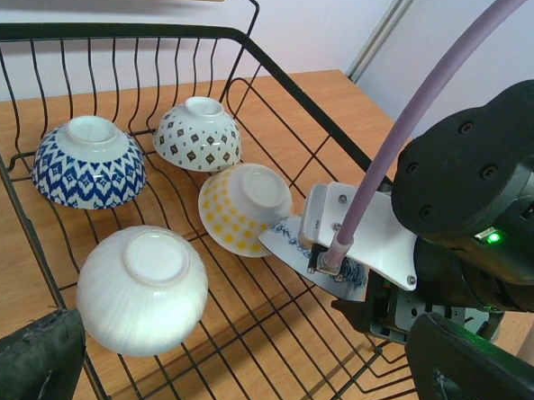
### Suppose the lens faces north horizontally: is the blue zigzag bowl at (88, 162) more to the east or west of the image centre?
west

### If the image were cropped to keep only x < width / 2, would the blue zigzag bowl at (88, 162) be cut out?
no

